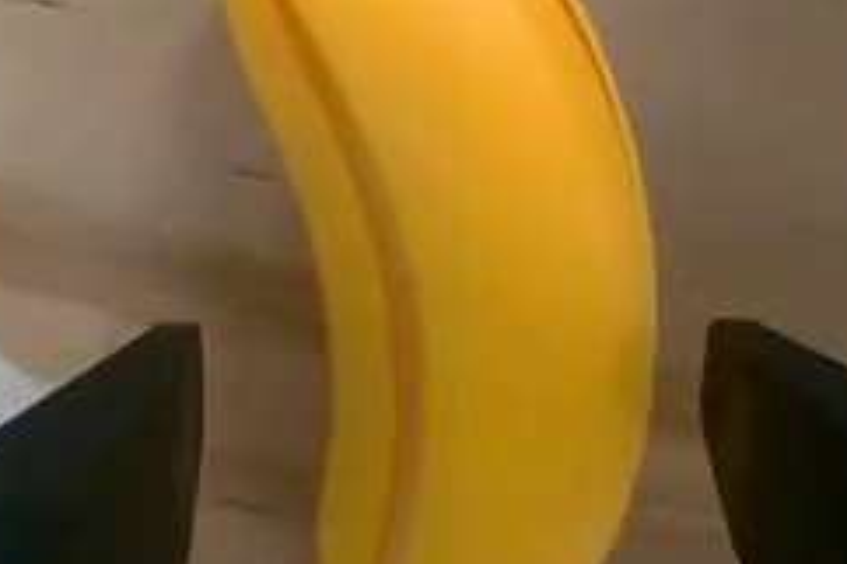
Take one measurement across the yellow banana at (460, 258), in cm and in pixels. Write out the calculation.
Physical span ~ 3.4 cm
Opposite edges: (315, 271), (654, 242)
Span in the image = sqrt((654 - 315)**2 + (271 - 242)**2) = 340 px
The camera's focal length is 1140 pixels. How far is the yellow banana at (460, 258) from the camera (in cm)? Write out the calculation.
Distance = focal length * physical span / span in the image = 1140 * 3.4 / 340 = 11.4 cm
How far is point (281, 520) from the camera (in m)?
0.14
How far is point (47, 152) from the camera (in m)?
0.14
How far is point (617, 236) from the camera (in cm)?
11.1
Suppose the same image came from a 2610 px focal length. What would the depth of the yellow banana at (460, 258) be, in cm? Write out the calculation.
Distance = focal length * physical span / span in the image = 2610 * 3.4 / 340 = 26.1 cm
